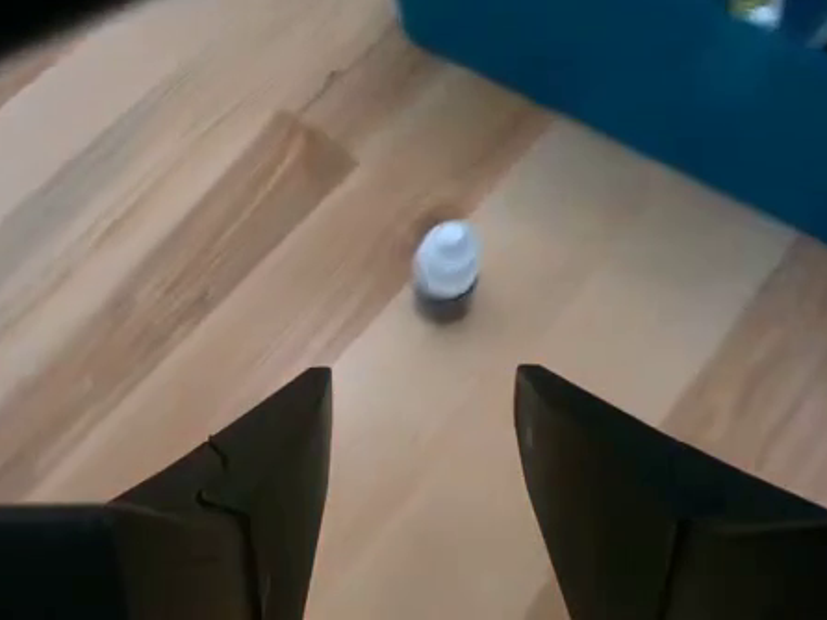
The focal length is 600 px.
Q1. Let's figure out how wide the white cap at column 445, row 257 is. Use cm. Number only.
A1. 1.7

